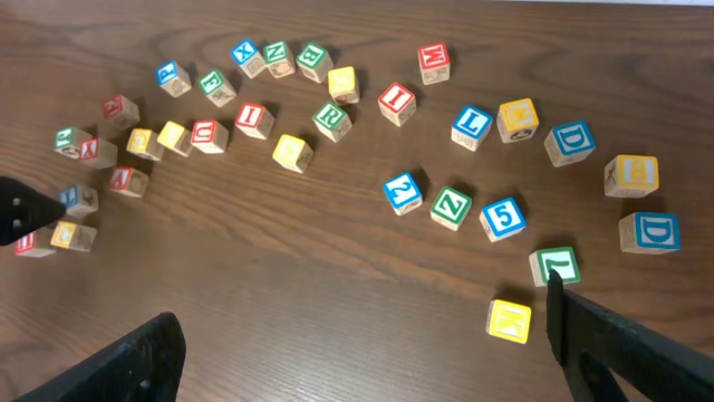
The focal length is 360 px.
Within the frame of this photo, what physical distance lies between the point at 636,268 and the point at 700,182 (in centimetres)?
10.1

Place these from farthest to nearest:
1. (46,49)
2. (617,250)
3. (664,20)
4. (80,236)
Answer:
(46,49), (80,236), (664,20), (617,250)

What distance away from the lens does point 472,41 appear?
424 mm

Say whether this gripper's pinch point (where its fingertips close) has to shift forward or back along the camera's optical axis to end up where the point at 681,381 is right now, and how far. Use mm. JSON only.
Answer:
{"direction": "back", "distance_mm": 37}

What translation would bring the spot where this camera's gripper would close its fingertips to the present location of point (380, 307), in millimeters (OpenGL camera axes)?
(28, -74, -269)

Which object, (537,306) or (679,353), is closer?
(679,353)

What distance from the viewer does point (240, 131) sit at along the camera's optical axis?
0.464m

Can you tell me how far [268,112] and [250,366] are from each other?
287 mm

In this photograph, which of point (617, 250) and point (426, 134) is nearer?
point (617, 250)

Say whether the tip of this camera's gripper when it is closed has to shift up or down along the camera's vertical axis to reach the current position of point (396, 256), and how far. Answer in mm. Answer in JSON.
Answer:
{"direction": "down", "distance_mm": 24}

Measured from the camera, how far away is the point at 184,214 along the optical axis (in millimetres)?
448

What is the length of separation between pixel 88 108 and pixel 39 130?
90 millimetres

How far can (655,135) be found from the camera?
351mm

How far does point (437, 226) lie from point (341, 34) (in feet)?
0.919

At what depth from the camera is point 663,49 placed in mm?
373

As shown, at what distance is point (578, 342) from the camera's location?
0.082m

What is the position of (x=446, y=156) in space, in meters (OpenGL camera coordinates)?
(0.101, 0.046, -0.392)

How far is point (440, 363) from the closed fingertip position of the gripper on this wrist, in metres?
0.282

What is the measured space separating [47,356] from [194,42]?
0.452m

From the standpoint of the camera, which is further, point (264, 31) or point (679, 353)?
point (264, 31)

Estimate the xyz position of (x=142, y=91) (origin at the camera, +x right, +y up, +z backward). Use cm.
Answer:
(-30.8, 15.7, -52.4)

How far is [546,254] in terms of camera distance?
1.035ft

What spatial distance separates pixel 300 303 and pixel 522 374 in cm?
22.1

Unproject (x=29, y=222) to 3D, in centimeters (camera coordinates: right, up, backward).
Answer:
(-33.3, -2.4, -36.8)

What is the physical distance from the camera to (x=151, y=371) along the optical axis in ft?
0.269

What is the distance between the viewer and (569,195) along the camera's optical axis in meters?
0.353

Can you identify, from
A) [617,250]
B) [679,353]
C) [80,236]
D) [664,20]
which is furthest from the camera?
[80,236]
